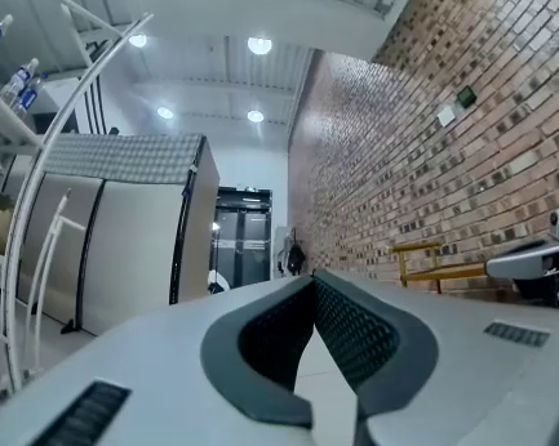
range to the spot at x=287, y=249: 3.96 m
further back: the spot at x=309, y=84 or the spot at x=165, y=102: the spot at x=165, y=102
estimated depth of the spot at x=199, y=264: 1.83 m
